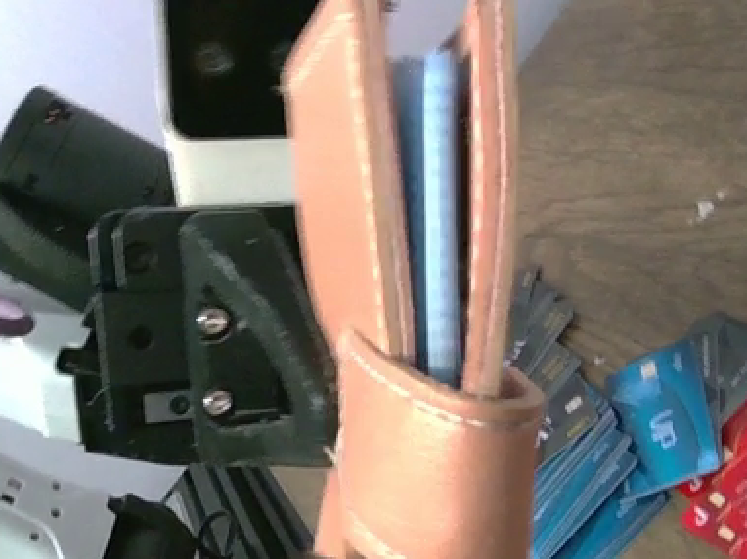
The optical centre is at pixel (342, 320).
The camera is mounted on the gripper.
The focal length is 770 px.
In mm, what is the displacement from the camera's optical center to the blue card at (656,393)? Use the axes x right, y down, z forward.

(166, 39, 401)

